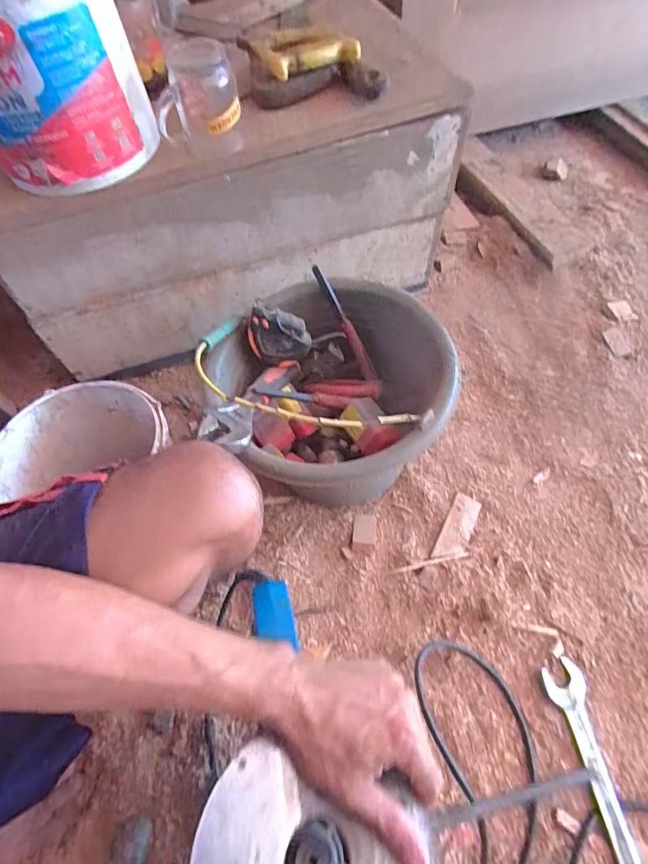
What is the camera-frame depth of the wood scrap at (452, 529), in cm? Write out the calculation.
Edge pixels: (464, 494), (436, 558)
Physical size parallel to the image plane ≈ 9.3 cm
Size in the image = √((464 - 436)² + (558 - 494)²) = 70 px
Focal length ≈ 450 px
Depth = focal length · physical size / size in the image = 450 · 9.3 / 70 = 59.8 cm
